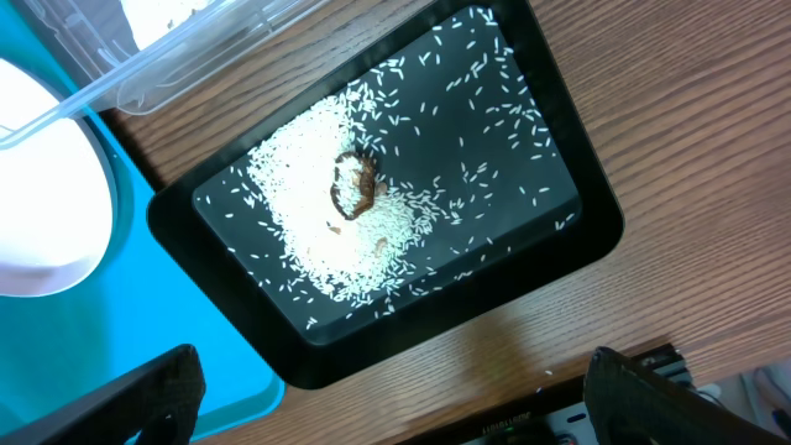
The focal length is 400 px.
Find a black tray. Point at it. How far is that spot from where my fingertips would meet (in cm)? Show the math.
Where the fingertips would meet: at (391, 368), depth: about 9.5 cm
Black tray: at (534, 252), depth: about 29.6 cm
Forward = object depth - fingertip depth = 29.6 - 9.5 = 20.1 cm
Right of the fingertips: about 10.6 cm
Down from the fingertips: about -1.1 cm
Straight-line distance = sqrt(forward^2 + right^2 + down^2) = sqrt(20.1^2 + 10.6^2 + (-1.1)^2) = 22.8 cm
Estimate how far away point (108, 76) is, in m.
0.169
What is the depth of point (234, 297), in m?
0.306
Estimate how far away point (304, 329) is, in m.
0.339
